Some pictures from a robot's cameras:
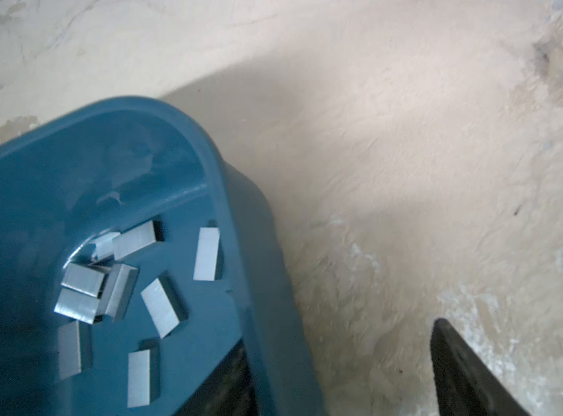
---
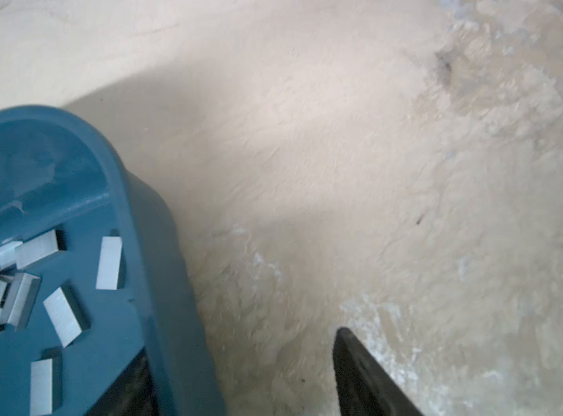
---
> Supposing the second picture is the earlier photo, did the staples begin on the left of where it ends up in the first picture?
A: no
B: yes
B
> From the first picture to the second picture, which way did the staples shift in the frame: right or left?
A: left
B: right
A
